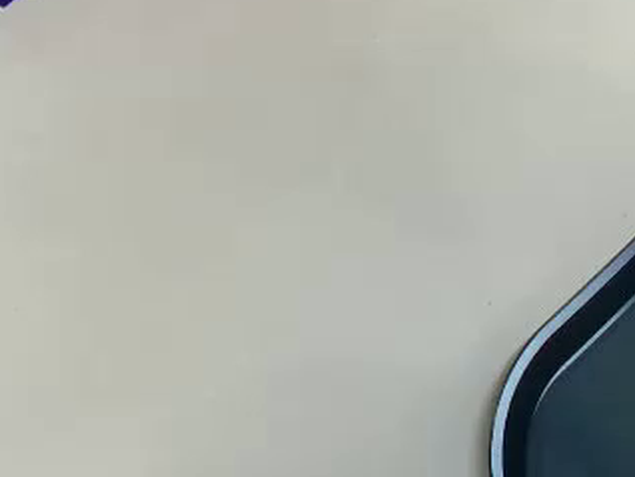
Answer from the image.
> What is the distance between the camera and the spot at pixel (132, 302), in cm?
26.2 cm or so.
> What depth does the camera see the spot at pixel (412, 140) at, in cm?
The depth is 26.8 cm.
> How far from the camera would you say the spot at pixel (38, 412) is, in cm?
About 25.4 cm.
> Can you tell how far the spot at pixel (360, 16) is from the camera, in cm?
The camera is 28.8 cm from the spot at pixel (360, 16).
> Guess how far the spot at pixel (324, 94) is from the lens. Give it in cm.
27.9 cm or so.
